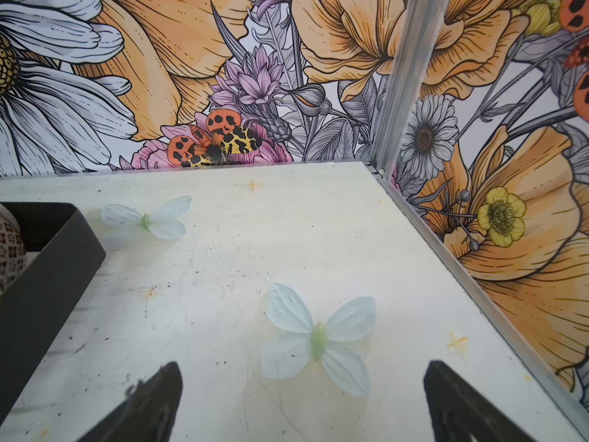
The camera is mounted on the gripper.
<question>Please report the distance between the lens and the paper butterfly at pixel (x=317, y=341). (in cm)</question>
<answer>The depth of the paper butterfly at pixel (x=317, y=341) is 20.5 cm.</answer>
<question>Could you figure out which of point (x=187, y=14) and point (x=174, y=122) is farther away?</question>
<answer>Of point (x=187, y=14) and point (x=174, y=122), the one sitting further away is point (x=174, y=122).</answer>
<question>In this picture, how far from the camera is point (x=136, y=53), in cm?</question>
<answer>Along the camera's viewing axis, point (x=136, y=53) is 33.9 cm out.</answer>
<question>Would you say point (x=159, y=415) or point (x=88, y=366) is farther from the camera?</question>
<answer>Of the two, point (x=159, y=415) and point (x=88, y=366), the farther is point (x=88, y=366).</answer>
<question>Work out how far point (x=253, y=272) is from the camera's viewpoint. (in cm)</question>
<answer>Seen from the camera, point (x=253, y=272) lies at a depth of 25.6 cm.</answer>
